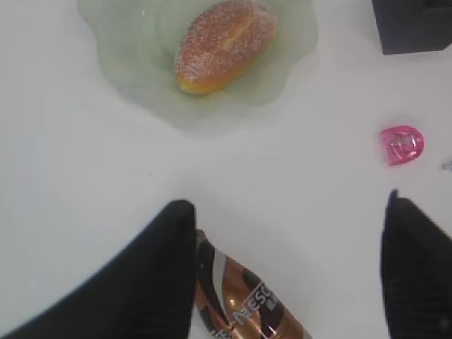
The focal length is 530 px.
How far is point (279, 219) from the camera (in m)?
0.497
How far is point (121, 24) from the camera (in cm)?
50.2
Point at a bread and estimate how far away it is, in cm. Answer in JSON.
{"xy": [232, 33], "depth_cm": 47.9}
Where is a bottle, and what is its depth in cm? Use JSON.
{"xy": [244, 315], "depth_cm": 41.4}
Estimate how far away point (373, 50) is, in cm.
56.7
